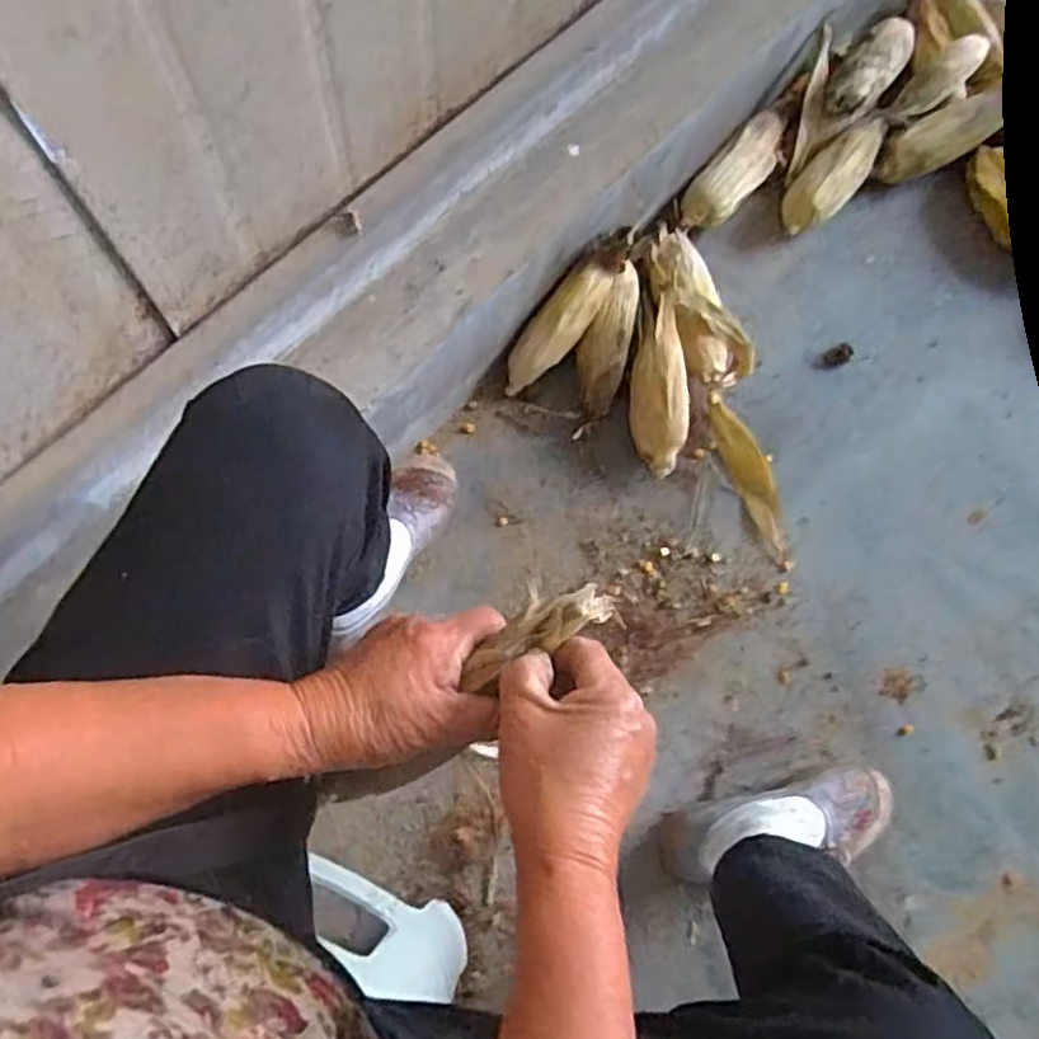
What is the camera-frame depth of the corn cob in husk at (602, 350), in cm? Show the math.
Edge pixels: (624, 262), (584, 436)
True size across the view: about 19.1 cm
Apparent size = sqrt((624 - 584)^2 + (436 - 262)^2) = 179 px
Focal length: about 790 px
Depth = focal length * true size / apparent size = 790 * 19.1 / 179 = 84.3 cm
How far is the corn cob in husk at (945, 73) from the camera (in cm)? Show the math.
Edge pixels: (894, 122), (987, 38)
True size across the view: about 13.9 cm
Apparent size = sqrt((987 - 894)^2 + (122 - 38)^2) = 125 px
Depth = focal length * true size / apparent size = 790 * 13.9 / 125 = 87.8 cm
